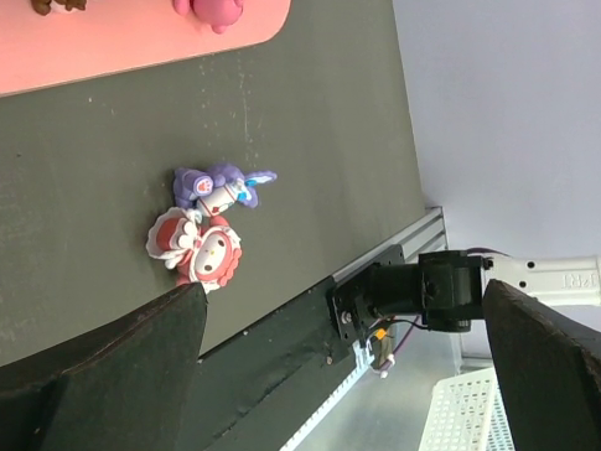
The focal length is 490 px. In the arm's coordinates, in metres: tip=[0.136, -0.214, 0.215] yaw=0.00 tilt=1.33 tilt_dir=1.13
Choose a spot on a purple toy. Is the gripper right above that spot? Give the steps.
Purple toy: pixel (193, 186)
Spot straight below the gripper: (6, 308)
Gap right in the image ≈ 0.092 m
Gap up in the image ≈ 0.086 m
Image right, in the arm's axes = (cos(yaw), sin(yaw)) = (cos(0.00), sin(0.00)) = (1.000, 0.000)
Image up, in the arm's axes = (-sin(yaw), cos(yaw)) = (0.000, 1.000)
Move = gap right × image right + gap up × image up = 0.092 × (1.000, 0.000) + 0.086 × (0.000, 1.000) = (0.092, 0.086) m
New position = tip + move = (0.136, -0.214) + (0.092, 0.086) = (0.228, -0.128) m
Distance to move = √(0.092² + 0.086²) = 0.126 m
Lined up (within 0.02 m)? 0.126 ≥ 0.02, so no
